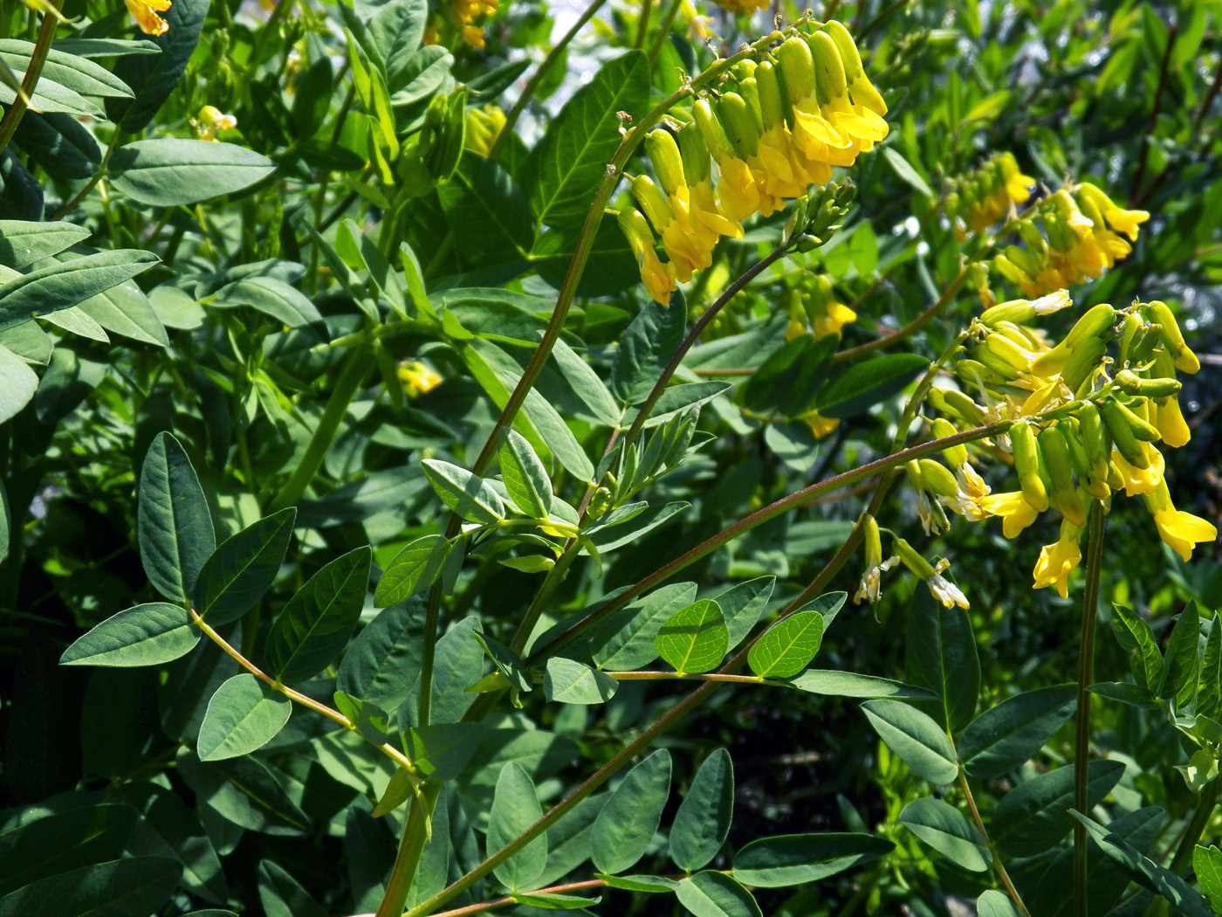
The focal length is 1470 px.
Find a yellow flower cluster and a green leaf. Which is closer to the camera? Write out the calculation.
Yellow flower cluster: at (1067, 424), depth ≈ 18.2 cm
Green leaf: at (584, 141), depth ≈ 21.7 cm
Depths: 18.2 < 21.7
Closer: yellow flower cluster
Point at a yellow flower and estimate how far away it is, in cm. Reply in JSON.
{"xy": [1059, 560], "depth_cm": 19.6}
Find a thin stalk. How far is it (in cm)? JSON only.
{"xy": [754, 523], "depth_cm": 17.8}
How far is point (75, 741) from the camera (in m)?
0.209
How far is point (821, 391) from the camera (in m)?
0.252
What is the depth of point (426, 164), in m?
0.216
